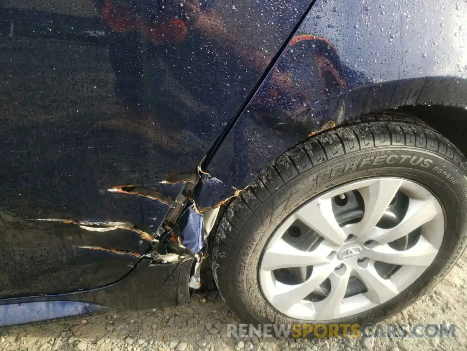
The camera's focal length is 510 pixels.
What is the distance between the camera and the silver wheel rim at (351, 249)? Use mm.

1030

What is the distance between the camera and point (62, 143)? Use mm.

820

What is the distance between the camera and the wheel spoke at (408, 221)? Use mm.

1011

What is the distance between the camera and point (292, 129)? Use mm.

859

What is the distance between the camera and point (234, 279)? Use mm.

1014

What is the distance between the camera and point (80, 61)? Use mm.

769

